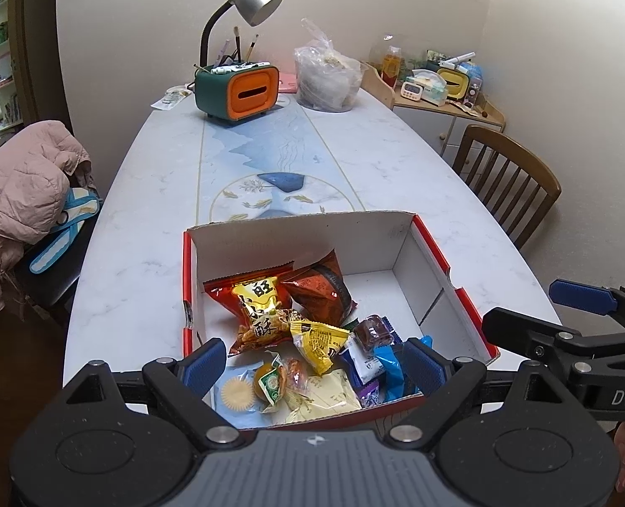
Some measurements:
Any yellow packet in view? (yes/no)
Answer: yes
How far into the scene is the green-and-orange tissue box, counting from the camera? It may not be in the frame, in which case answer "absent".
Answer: 0.684 metres
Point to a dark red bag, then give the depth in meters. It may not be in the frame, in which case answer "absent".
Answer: 318,288, 0.334 metres
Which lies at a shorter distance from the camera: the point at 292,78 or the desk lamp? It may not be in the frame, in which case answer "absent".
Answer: the desk lamp
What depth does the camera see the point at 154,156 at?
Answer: 0.618 metres
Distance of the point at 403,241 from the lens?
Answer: 0.415 metres
